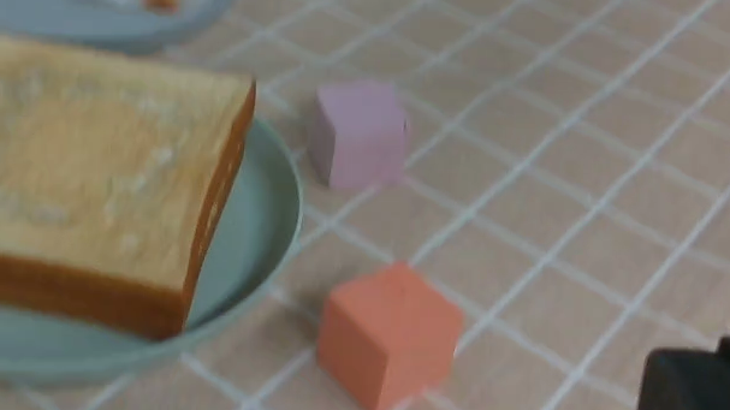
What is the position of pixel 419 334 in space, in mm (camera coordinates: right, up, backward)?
(18, -44, -374)

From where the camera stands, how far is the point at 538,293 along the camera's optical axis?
44.6 centimetres

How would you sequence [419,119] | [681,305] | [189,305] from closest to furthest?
[189,305]
[681,305]
[419,119]

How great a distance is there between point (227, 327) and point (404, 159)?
4.69 inches

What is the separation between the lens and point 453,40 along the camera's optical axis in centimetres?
58.8

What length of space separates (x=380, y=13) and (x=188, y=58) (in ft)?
0.39

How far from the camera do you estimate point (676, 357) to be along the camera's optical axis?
0.366 feet

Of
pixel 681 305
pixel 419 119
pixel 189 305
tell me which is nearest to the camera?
pixel 189 305

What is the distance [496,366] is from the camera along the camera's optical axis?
1.356 feet

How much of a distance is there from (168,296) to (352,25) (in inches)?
10.12

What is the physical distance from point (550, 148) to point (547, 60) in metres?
0.08

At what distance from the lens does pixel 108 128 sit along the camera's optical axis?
41.7 centimetres

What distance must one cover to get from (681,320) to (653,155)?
109 millimetres

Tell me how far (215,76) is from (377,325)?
13.5 cm

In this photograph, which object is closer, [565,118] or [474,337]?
[474,337]

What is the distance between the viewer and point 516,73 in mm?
570

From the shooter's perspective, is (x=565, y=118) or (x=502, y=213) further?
(x=565, y=118)

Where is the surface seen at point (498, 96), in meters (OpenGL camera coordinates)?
(0.067, 0.055, -0.552)

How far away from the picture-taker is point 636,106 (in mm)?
560

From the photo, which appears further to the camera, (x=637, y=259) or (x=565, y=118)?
(x=565, y=118)

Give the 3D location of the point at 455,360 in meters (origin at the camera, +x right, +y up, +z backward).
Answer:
(0.033, -0.058, -0.413)

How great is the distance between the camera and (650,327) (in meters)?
0.44

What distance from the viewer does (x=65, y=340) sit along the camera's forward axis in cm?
38.9
